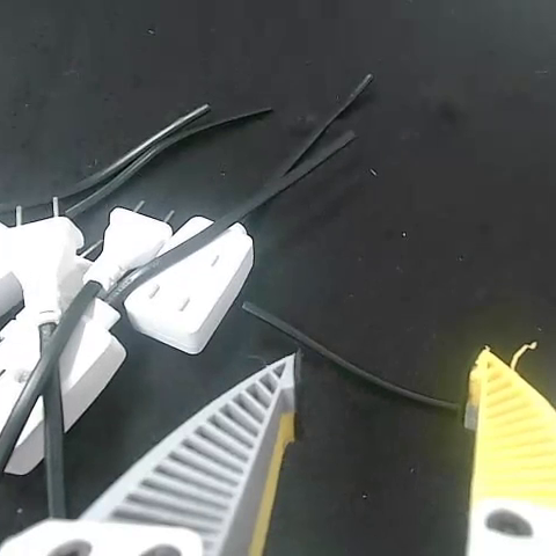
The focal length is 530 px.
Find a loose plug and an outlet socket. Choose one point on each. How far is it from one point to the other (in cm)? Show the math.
Loose plug: pixel (130, 238), depth: about 20.1 cm
Outlet socket: pixel (191, 284), depth: about 19.4 cm
Gap across the image: about 3.1 cm
Depth gap = 20.1 - 19.4 = 0.7 cm
Total distance = sqrt(gap across the image^2 + depth gap^2) = sqrt(3.1^2 + 0.7^2) = 3.2 cm
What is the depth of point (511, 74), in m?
0.339
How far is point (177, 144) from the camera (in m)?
0.262
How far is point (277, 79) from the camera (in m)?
0.301
